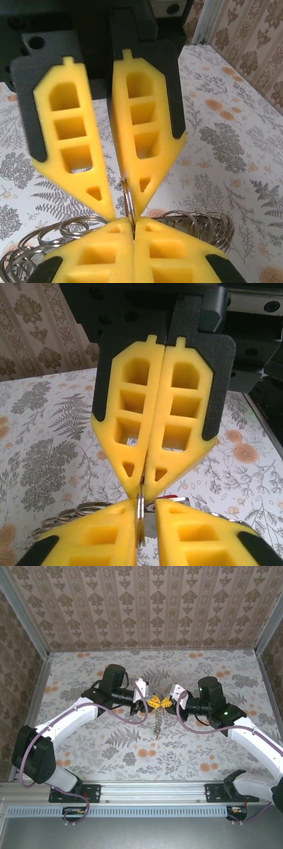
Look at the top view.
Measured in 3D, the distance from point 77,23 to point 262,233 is 38.9 cm.
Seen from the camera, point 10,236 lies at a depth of 29.5 cm.
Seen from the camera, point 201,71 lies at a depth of 64.8 cm.
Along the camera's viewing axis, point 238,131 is 50.3 cm out.
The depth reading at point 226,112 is 54.2 cm.
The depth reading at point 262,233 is 35.8 cm.
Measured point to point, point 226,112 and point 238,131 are 6.2 cm apart.
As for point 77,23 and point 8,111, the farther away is point 8,111.
